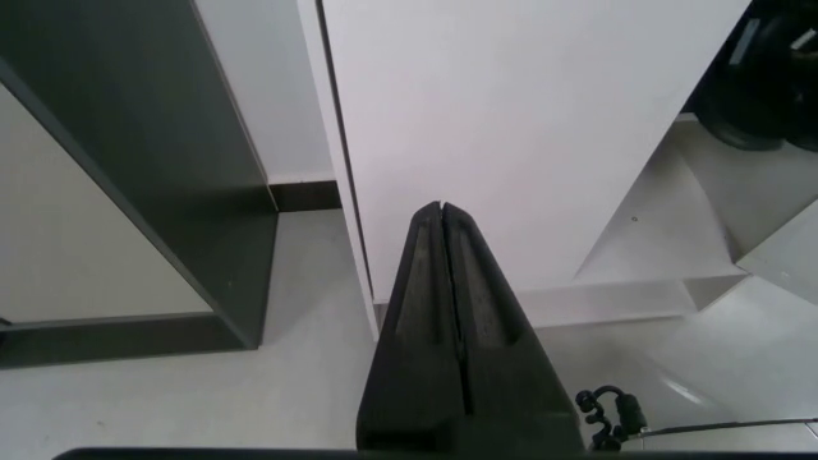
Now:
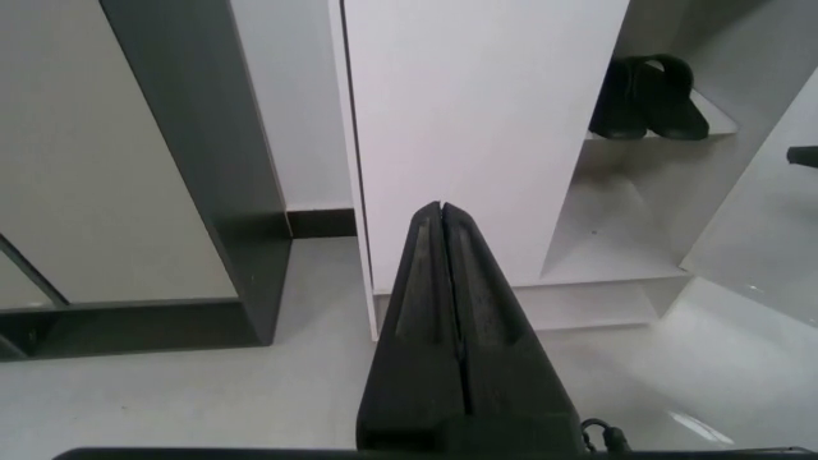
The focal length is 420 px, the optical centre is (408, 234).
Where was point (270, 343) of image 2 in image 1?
[258, 343]
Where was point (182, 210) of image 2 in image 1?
[123, 230]
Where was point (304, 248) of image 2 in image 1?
[293, 224]
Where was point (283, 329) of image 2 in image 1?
[272, 325]
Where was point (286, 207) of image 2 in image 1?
[268, 180]
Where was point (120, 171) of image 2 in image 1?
[24, 190]
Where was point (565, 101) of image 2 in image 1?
[648, 91]
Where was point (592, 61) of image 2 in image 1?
[701, 35]
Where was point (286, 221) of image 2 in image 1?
[270, 195]
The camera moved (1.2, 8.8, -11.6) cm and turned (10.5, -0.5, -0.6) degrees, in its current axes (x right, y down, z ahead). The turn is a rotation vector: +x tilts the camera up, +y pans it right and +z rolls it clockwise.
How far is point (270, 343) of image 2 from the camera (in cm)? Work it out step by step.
Same point in image 1: (258, 343)
Lens distortion: small
With the camera's turn undone = (258, 343) rotated by (-10.5, 0.5, 0.6) degrees = (250, 428)
Shift in y = 428 - 343 = 85 px
Pixels from centre = 428 - 234 = 194 px
Depth = (focal length × move down - pixels from centre × move ahead) / shift = (420 × 8.8 - 194 × (-11.6)) / 85 = (3696 - (-2250.4)) / 85 = 5946.4 / 85 = 70.0 cm
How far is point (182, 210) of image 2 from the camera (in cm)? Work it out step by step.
Same point in image 1: (123, 230)
Lens distortion: small
With the camera's turn undone = (123, 230) rotated by (-10.5, 0.5, 0.6) degrees = (124, 304)
Shift in y = 304 - 210 = 94 px
Pixels from centre = 304 - 234 = 70 px
Depth = (focal length × move down - pixels from centre × move ahead) / shift = (420 × 8.8 - 70 × (-11.6)) / 94 = (3696 - (-812)) / 94 = 4508 / 94 = 48.0 cm
